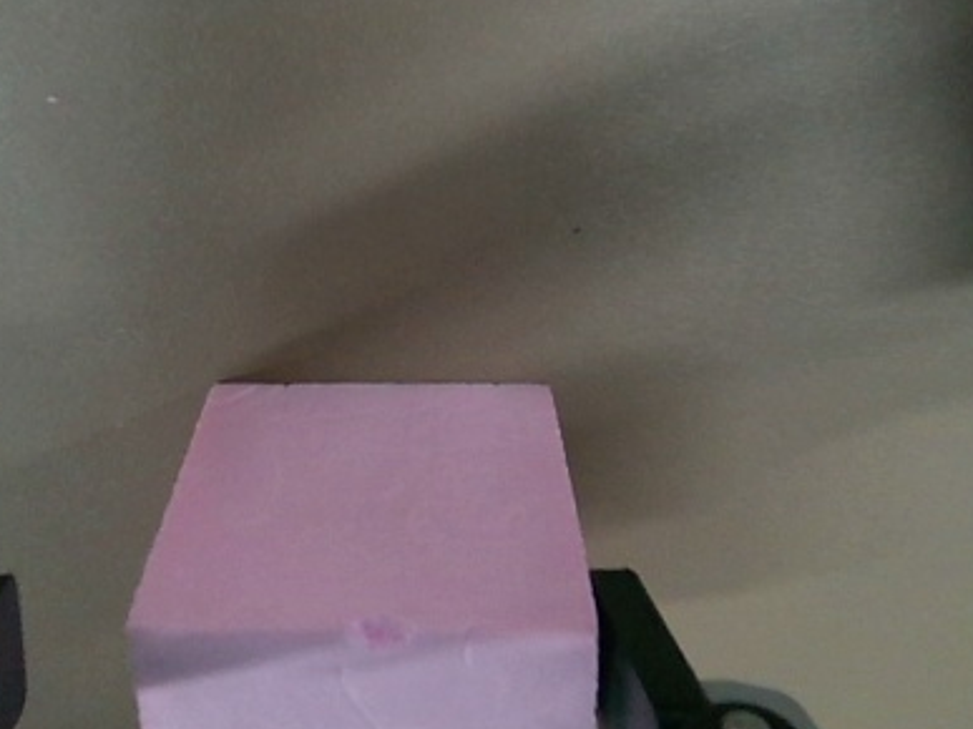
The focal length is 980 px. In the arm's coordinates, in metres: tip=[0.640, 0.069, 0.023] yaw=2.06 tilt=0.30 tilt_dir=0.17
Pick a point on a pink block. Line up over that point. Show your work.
Pink block: at (365, 594)
Where the gripper would land: (306, 584)
Gap right in the picture ≈ 0.013 m
Gap up in the picture ≈ 0.025 m
Picture right, in the arm's axes = (cos(yaw), sin(yaw)) = (cos(2.06), sin(2.06)) = (-0.470, 0.883)
Picture up, in the arm's axes = (-sin(yaw), cos(yaw)) = (-0.883, -0.470)
Move = gap right × picture right + gap up × picture up = 0.013 × (-0.470, 0.883) + 0.025 × (-0.883, -0.470) = (-0.028, 0.000) m
Target = tip + move = (0.640, 0.069) + (-0.028, 0.000) = (0.612, 0.069) m
Distance to move = √((-0.028)² + 0.000²) = 0.028 m
Lined up to begin with (within 0.02 m)? 0.028 ≥ 0.02, so no
